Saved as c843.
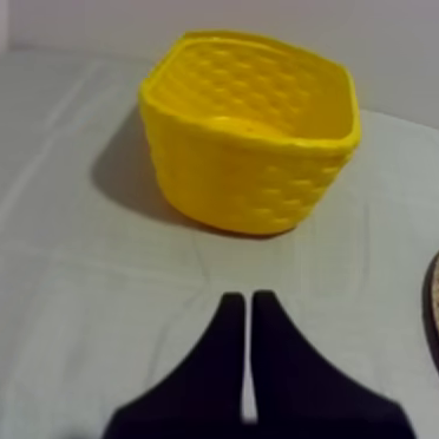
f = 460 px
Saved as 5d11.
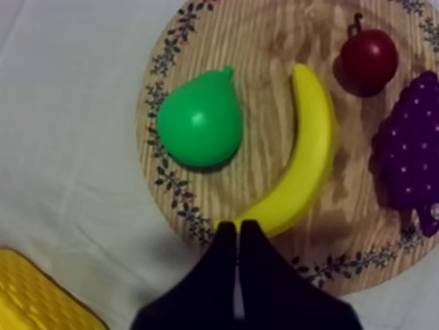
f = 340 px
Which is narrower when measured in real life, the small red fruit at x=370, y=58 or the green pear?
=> the small red fruit
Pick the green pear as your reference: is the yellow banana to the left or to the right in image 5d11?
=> right
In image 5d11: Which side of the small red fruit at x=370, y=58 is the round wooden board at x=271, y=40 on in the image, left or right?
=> left
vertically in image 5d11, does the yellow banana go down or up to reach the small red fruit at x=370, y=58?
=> up
